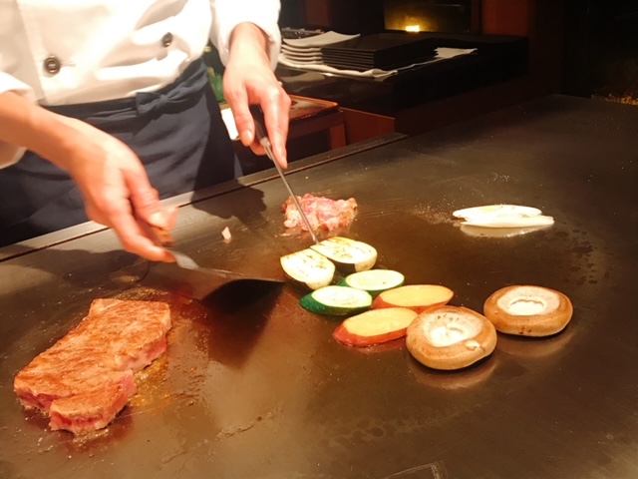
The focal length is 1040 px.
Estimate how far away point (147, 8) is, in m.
1.345
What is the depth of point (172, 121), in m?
1.428
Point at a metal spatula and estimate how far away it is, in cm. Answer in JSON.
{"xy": [193, 264], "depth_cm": 113.7}
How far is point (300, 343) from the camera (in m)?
1.054
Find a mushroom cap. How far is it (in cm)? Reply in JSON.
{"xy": [528, 310], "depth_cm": 103.0}
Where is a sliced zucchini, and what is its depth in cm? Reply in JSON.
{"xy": [337, 300], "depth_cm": 110.2}
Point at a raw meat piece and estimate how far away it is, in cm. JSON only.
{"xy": [96, 363], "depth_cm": 104.0}
